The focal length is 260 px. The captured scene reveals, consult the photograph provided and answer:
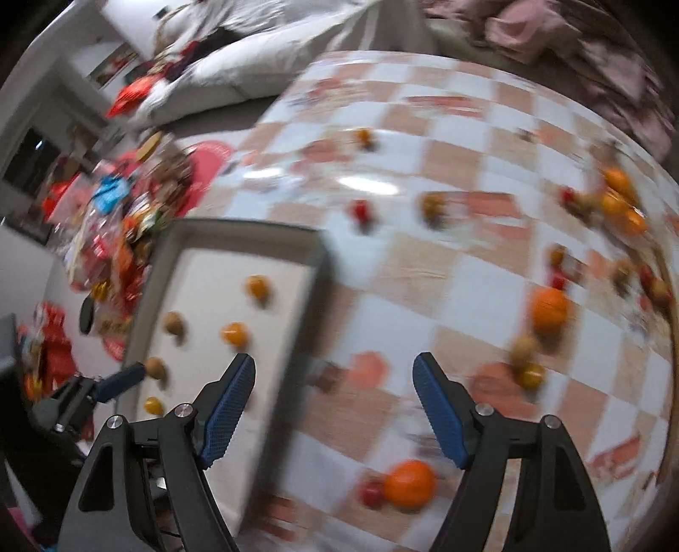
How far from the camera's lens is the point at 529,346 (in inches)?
5.58

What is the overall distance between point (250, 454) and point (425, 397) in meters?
0.177

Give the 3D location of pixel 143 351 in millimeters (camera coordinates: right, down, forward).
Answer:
(-233, 76, 253)

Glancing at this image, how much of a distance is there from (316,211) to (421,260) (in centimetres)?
11.2

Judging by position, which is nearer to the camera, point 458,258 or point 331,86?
point 458,258

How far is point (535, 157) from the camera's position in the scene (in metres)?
0.197

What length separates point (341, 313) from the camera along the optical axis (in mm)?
212

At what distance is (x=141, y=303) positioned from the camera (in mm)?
246

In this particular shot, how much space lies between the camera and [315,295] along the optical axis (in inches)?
8.18

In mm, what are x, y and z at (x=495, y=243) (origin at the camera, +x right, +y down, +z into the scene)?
(139, -39, 190)

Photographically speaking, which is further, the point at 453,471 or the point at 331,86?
the point at 331,86

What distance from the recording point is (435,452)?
15.9cm

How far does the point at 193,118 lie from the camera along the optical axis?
1530mm

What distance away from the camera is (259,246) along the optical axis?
25.2 centimetres

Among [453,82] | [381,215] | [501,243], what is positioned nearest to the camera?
[501,243]

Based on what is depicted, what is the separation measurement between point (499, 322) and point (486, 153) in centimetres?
17.9

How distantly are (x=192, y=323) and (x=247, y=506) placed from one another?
188 mm

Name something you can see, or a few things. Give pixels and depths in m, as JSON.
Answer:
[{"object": "orange", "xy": [409, 484], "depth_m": 0.131}, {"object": "red tomato", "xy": [371, 492], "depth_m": 0.147}]
